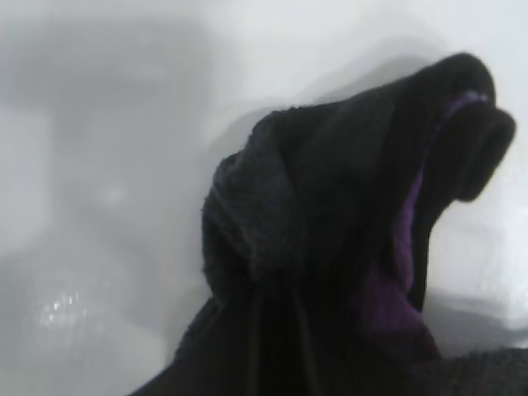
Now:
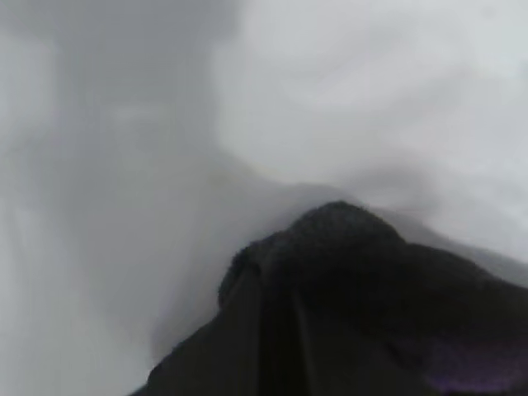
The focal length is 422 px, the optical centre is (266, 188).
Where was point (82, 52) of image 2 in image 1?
out of view
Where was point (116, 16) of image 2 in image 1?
out of view
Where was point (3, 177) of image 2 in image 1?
out of view
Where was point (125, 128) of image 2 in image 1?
out of view
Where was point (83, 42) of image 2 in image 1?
out of view
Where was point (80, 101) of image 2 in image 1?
out of view
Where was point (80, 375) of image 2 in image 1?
out of view
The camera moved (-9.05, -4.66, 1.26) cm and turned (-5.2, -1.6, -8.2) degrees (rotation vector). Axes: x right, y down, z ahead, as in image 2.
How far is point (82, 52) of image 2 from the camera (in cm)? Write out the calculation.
In image 1: out of view, so can't triangulate
Depth ~ 12.3 cm
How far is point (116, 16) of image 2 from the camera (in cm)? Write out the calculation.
In image 1: out of view, so can't triangulate
Depth ~ 12.1 cm
